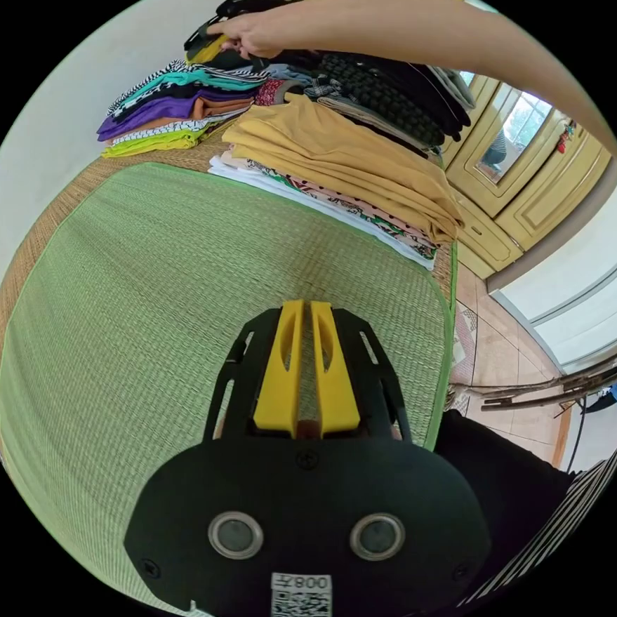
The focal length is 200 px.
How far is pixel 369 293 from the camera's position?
14.8 cm

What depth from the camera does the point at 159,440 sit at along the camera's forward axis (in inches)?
3.34

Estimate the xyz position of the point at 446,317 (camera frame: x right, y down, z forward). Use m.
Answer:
(0.125, 0.008, 0.153)

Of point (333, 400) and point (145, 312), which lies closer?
point (333, 400)

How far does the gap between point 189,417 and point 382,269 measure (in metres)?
0.18

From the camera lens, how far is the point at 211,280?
131mm

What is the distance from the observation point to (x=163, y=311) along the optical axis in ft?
0.38

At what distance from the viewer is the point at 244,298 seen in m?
0.13

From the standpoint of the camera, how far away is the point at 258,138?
0.14m

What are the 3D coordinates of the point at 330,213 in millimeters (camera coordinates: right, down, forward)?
(21, -91, 175)

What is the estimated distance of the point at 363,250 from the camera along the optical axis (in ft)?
0.54

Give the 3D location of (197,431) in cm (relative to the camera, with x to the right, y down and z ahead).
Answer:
(-6.6, 7.3, 9.3)

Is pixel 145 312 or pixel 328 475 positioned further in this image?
pixel 145 312

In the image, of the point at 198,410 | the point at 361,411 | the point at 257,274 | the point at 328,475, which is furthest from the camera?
the point at 257,274

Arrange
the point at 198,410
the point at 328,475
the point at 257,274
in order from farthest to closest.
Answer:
1. the point at 257,274
2. the point at 198,410
3. the point at 328,475

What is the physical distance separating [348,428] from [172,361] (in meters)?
0.11

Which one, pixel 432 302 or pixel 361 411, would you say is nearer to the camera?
pixel 361 411

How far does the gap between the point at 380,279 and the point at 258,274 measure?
0.10 m

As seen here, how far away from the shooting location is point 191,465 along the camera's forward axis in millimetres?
41

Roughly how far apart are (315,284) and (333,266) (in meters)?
0.02

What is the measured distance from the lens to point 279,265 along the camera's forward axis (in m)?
0.14

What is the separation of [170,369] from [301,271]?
0.374ft

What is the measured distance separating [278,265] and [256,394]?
0.10 meters
